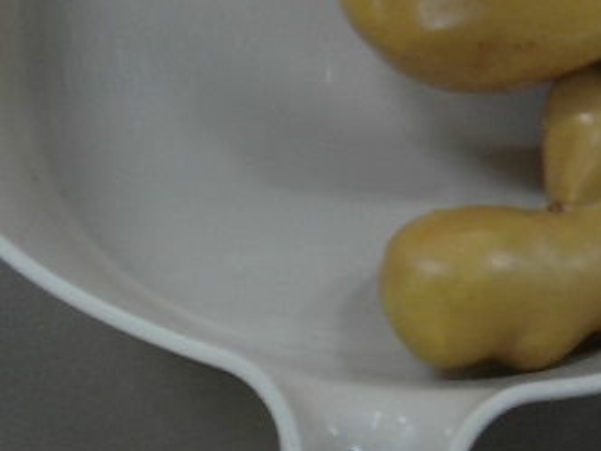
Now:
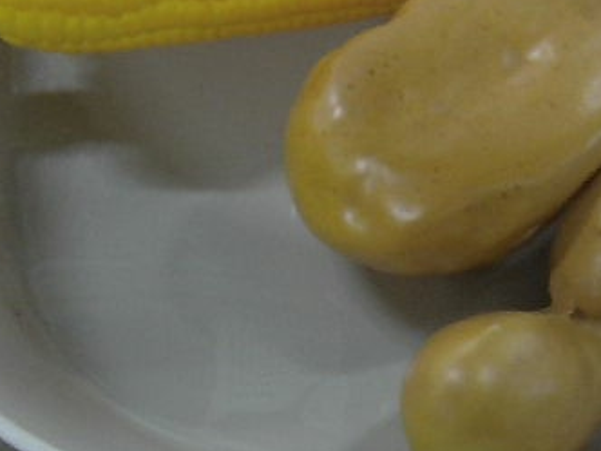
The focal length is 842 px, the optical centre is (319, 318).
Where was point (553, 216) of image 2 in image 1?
moved
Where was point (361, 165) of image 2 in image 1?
moved
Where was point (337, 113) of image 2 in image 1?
moved
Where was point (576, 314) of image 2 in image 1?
moved
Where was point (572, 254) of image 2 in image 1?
moved
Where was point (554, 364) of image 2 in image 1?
moved
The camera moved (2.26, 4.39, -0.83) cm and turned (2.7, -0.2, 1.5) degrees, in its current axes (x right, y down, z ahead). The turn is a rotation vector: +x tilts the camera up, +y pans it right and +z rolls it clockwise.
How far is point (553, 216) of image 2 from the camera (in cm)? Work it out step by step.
In image 1: it moved, so can't triangulate
Depth by eye ≈ 18.4 cm
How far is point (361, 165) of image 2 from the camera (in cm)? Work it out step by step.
In image 1: it moved, so can't triangulate
Depth by eye ≈ 17.3 cm
